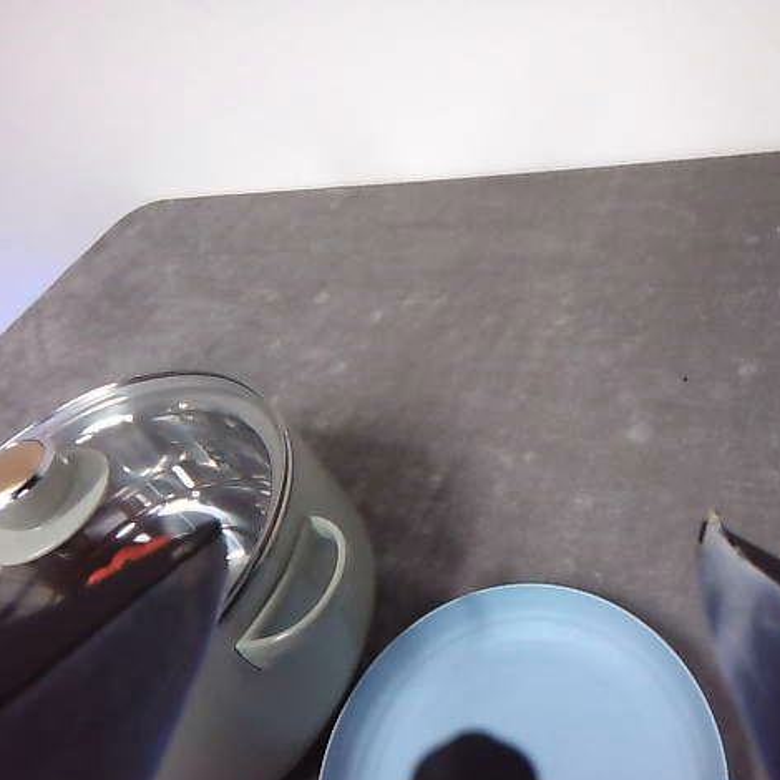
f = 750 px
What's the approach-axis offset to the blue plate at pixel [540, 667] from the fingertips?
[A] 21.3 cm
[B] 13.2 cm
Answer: [A] 21.3 cm
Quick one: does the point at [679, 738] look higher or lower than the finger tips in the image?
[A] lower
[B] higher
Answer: [A] lower
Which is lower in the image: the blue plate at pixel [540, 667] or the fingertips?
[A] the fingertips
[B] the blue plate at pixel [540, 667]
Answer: [B] the blue plate at pixel [540, 667]
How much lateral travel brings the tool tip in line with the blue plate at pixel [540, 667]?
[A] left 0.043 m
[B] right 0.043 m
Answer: [B] right 0.043 m
